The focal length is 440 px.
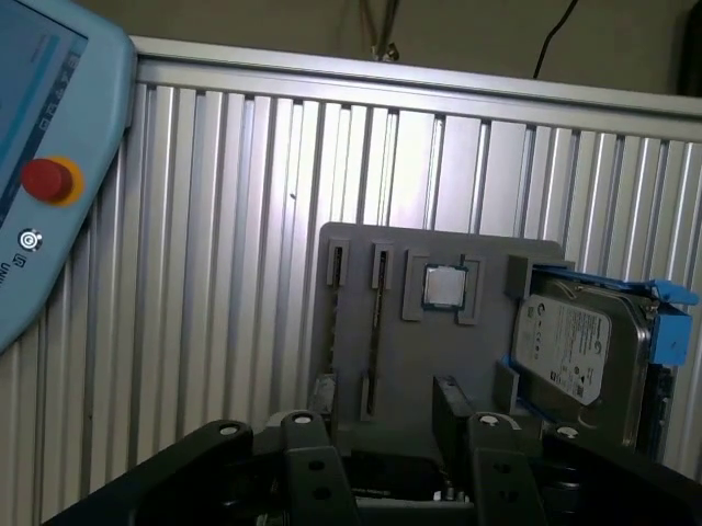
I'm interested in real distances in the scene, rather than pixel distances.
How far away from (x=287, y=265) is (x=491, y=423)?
0.277 meters

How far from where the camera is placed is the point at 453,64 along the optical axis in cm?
108.8

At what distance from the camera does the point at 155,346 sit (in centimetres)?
36.9

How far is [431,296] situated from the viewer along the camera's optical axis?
356 millimetres

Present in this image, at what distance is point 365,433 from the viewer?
37.5 centimetres

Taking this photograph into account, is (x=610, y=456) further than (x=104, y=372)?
No

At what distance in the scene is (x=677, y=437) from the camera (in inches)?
15.59

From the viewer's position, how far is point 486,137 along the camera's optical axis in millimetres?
366

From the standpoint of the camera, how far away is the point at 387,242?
360mm

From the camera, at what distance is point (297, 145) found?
360 millimetres

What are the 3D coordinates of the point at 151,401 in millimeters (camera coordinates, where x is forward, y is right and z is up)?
(373, -173, -116)

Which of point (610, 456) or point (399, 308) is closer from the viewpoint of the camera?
point (610, 456)

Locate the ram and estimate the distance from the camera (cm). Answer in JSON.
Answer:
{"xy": [375, 330], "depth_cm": 36.5}

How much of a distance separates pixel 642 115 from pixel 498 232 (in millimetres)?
161

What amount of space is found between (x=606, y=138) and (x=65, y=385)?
0.513m

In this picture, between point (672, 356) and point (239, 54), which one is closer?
point (672, 356)

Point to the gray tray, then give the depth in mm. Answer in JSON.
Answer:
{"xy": [439, 352], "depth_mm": 371}

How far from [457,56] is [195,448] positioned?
3.879 feet

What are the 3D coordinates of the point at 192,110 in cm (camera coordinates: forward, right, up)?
(35.3, -13.1, 13.0)
